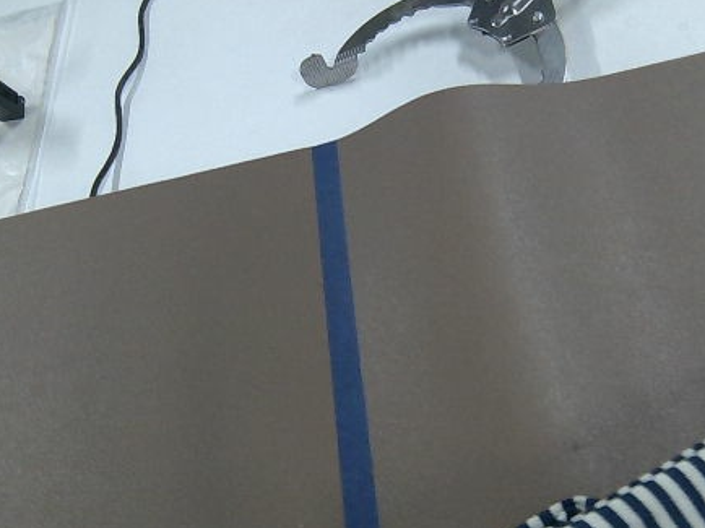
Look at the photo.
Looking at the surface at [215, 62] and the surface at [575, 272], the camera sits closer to the surface at [575, 272].
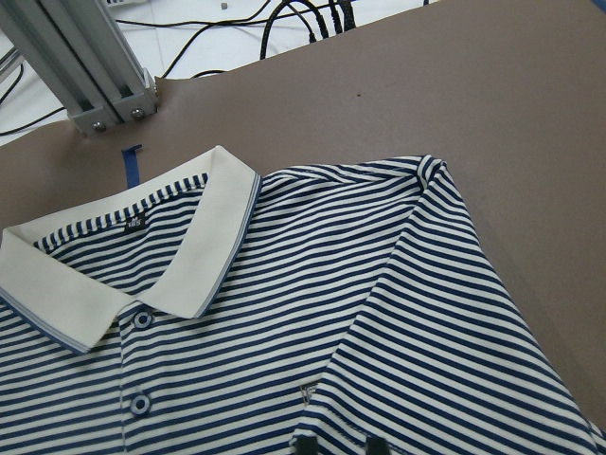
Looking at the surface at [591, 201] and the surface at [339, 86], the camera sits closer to the surface at [591, 201].
